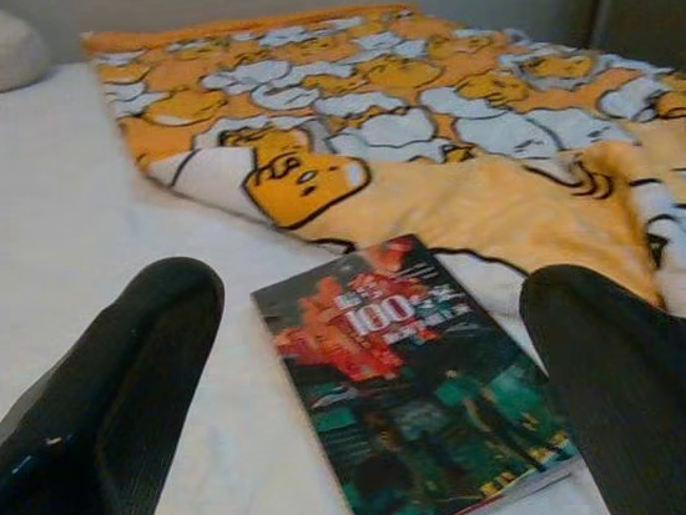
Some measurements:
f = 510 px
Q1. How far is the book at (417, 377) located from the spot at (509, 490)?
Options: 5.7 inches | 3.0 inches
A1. 3.0 inches

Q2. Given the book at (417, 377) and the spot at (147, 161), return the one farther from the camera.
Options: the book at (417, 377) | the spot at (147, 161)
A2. the spot at (147, 161)

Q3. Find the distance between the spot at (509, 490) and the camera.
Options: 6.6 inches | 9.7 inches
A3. 9.7 inches

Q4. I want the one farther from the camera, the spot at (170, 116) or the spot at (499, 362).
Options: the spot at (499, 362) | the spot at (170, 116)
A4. the spot at (170, 116)

